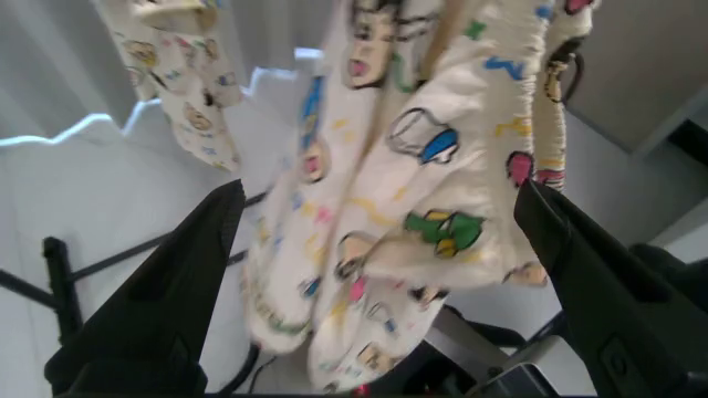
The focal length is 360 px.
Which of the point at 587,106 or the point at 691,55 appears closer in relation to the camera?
the point at 691,55

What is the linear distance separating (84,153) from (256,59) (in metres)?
0.591

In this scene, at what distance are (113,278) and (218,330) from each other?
289mm

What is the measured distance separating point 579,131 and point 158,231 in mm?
1402

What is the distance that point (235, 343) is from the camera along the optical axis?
0.801m

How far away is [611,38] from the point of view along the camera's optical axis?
1.152m

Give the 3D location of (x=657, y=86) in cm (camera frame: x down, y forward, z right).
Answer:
(-35.1, 110.3, 94.3)

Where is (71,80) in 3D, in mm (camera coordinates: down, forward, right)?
(-333, 986, -778)

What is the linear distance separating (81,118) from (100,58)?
22.4 cm

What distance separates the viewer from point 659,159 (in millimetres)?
1237

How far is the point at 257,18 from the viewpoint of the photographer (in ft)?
3.641

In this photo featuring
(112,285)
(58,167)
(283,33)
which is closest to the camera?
(112,285)

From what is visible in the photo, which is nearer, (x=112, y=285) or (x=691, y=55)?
(x=112, y=285)

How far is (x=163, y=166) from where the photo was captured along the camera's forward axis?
103.3cm

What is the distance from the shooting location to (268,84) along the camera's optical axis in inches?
49.37

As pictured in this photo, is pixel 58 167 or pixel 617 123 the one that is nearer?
pixel 58 167

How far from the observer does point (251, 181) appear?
1.037m

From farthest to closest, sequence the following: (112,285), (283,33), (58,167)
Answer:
1. (283,33)
2. (58,167)
3. (112,285)

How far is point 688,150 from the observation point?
117.7 cm

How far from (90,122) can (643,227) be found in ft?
5.618

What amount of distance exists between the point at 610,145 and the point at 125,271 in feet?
5.101

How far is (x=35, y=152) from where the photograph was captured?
101.8 cm

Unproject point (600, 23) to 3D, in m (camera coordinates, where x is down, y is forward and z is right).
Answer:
(-0.574, 1.160, 0.806)
